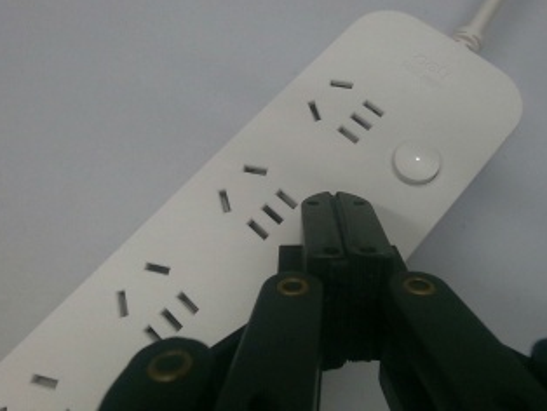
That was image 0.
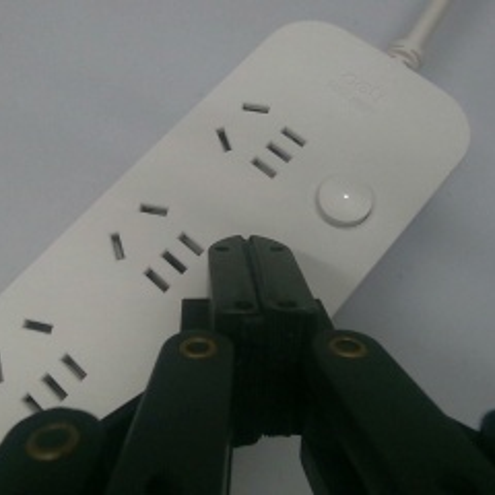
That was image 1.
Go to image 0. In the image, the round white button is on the right.
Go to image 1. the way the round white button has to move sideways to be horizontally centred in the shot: left.
